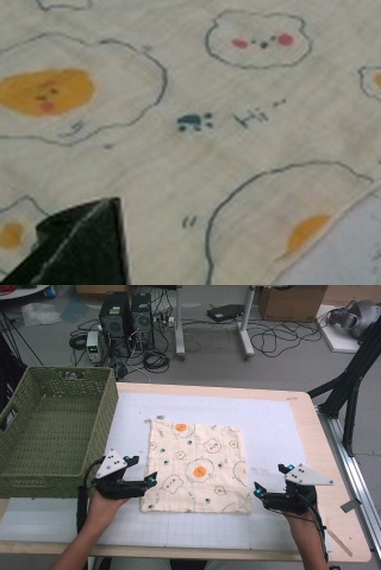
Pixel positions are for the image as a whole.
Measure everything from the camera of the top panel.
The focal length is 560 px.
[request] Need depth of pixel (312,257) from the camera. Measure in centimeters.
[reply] 17.7 centimeters.
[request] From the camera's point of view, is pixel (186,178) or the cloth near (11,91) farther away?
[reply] The cloth near (11,91).
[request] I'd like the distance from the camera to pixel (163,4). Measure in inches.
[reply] 12.0 inches.
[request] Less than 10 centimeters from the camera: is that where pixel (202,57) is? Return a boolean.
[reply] False
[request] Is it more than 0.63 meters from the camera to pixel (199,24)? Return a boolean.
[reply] False
